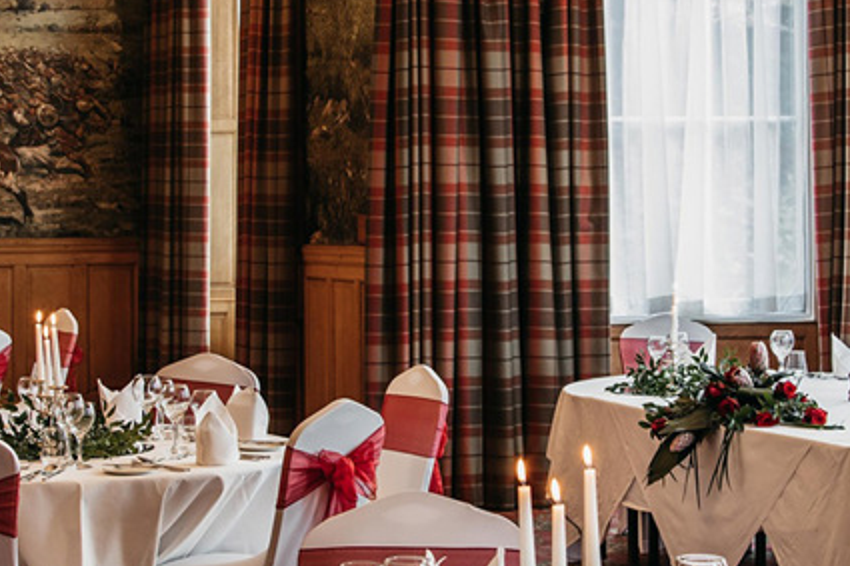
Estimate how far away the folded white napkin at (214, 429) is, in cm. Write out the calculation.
Edges: (215, 394), (217, 466)
True size: about 21.8 cm
Apparent size = sqrt((217 - 215)^2 + (466 - 394)^2) = 72 px
Focal length: about 1720 px
Depth = focal length * true size / apparent size = 1720 * 21.8 / 72 = 520.8 cm
